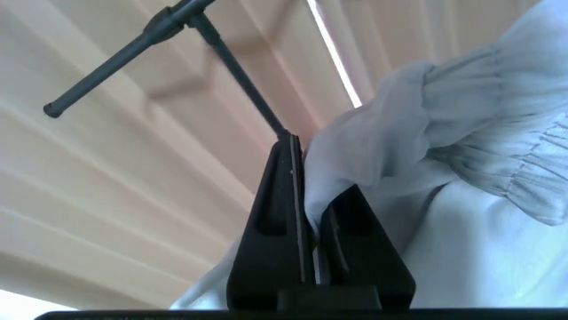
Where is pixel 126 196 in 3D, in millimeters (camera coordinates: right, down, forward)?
(-459, 106, 854)

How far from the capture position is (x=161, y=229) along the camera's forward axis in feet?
3.247

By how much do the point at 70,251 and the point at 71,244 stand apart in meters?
0.038

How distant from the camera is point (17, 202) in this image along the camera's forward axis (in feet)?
2.594

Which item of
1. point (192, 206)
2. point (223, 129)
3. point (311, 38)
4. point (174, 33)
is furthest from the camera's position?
point (192, 206)

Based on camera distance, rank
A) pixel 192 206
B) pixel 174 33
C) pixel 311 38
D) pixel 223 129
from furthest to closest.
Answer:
1. pixel 192 206
2. pixel 223 129
3. pixel 311 38
4. pixel 174 33

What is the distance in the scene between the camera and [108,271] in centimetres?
109.1

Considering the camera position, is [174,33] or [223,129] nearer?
[174,33]

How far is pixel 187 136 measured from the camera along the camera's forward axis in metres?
0.692

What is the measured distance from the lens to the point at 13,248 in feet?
2.797

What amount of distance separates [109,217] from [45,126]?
1.149 feet

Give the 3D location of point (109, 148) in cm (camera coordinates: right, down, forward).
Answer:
(-43.3, -3.0, 72.6)

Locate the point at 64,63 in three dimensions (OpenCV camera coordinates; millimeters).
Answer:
(-439, -196, 582)

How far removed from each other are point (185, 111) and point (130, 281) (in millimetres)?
874

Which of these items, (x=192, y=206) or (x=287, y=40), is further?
(x=192, y=206)

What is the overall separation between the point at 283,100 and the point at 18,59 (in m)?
0.536

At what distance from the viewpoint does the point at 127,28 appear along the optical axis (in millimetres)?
538

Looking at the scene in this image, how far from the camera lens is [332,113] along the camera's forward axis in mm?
752

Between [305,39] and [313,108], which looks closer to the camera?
[305,39]

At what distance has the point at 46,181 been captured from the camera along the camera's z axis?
76.3 cm

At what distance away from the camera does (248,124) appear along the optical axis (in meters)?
0.771

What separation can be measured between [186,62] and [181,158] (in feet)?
0.956

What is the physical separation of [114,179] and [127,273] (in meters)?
0.528
